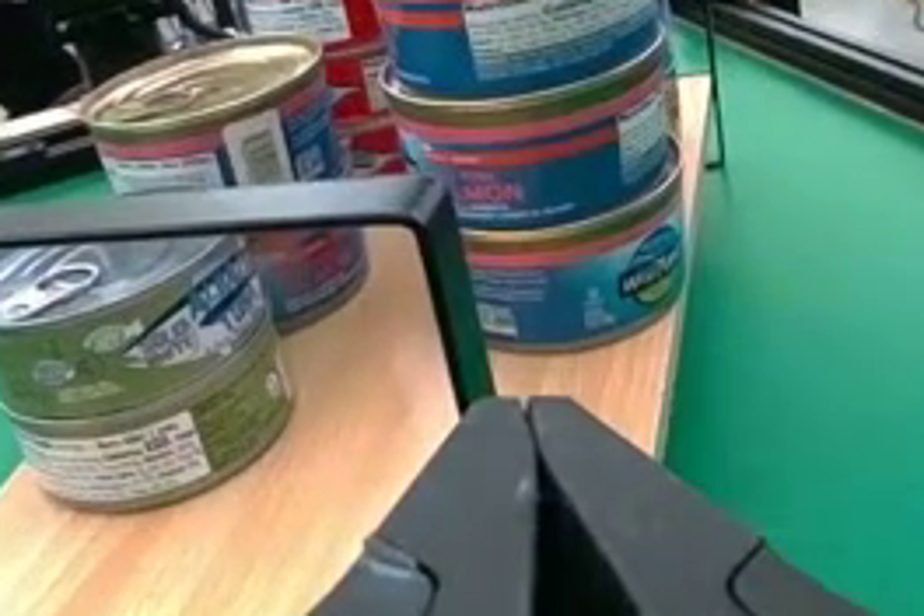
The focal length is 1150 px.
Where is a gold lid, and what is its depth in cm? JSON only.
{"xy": [229, 78], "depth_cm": 40.2}
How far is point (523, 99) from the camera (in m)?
0.326
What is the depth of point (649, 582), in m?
0.071
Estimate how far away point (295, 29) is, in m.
0.476
